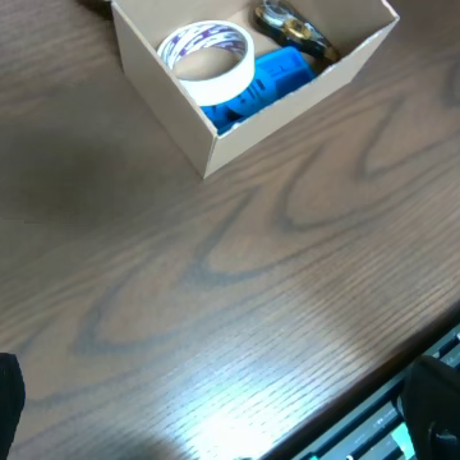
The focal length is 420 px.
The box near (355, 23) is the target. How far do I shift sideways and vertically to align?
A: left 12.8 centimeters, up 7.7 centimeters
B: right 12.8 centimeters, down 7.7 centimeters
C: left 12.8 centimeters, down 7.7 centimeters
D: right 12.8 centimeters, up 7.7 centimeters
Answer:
D
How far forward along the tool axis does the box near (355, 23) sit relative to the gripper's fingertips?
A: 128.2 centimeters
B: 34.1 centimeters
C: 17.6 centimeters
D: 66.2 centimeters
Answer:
B
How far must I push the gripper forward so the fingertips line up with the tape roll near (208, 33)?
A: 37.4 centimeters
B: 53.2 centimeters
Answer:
A
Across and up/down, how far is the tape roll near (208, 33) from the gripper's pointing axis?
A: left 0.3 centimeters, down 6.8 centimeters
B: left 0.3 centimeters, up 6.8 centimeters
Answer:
B
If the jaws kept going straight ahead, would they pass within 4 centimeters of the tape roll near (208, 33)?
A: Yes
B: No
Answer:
B
